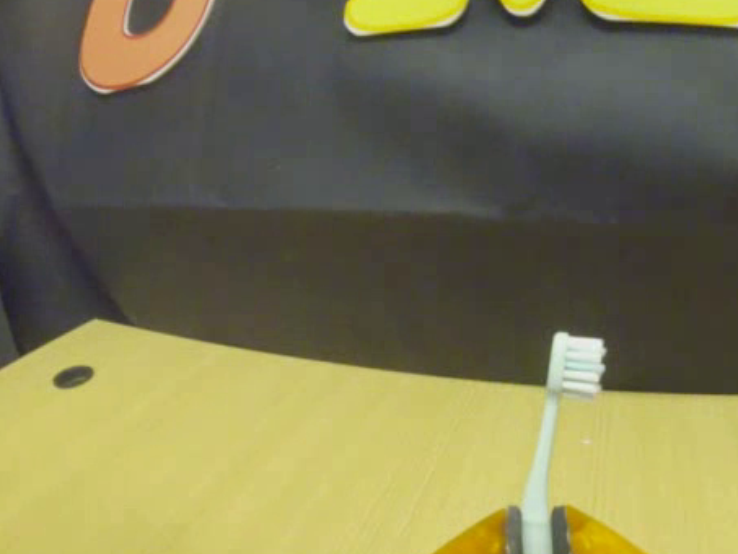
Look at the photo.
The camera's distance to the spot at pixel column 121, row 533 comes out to 30.4 centimeters.
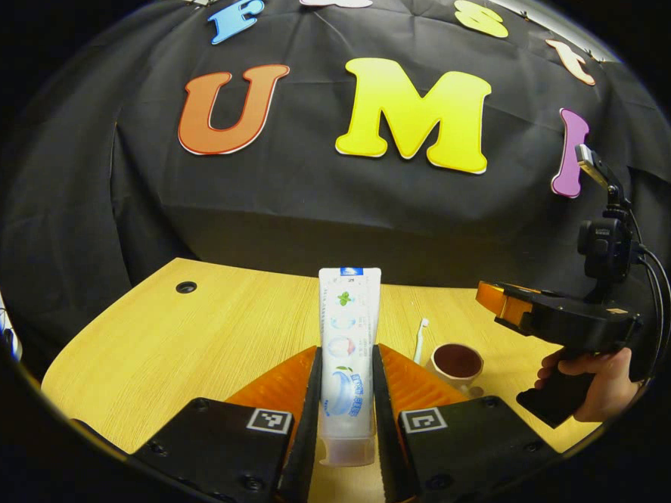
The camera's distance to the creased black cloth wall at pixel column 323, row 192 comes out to 48.8 centimeters.
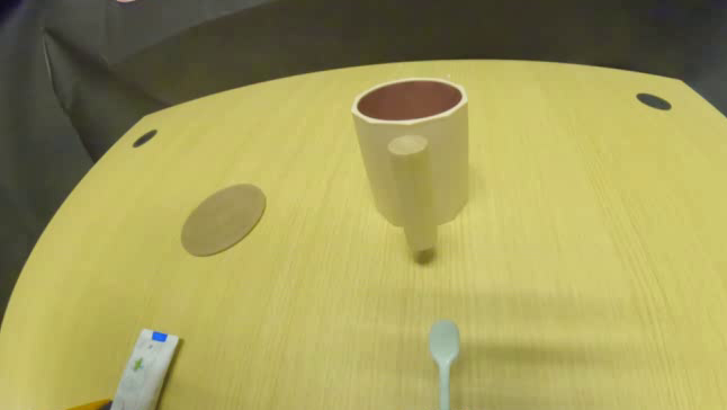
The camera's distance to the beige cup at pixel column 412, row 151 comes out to 18.8 centimeters.
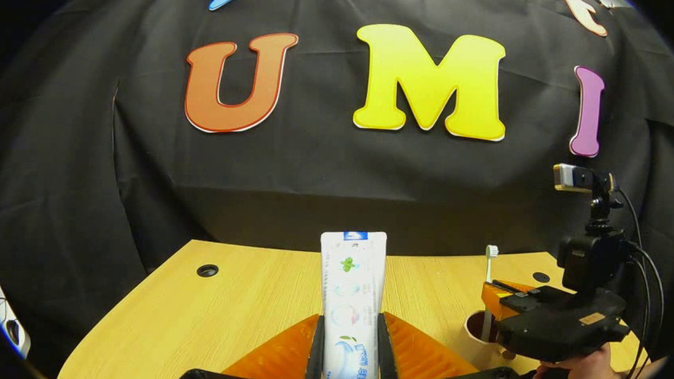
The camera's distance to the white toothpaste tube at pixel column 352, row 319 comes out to 11.5 centimeters.
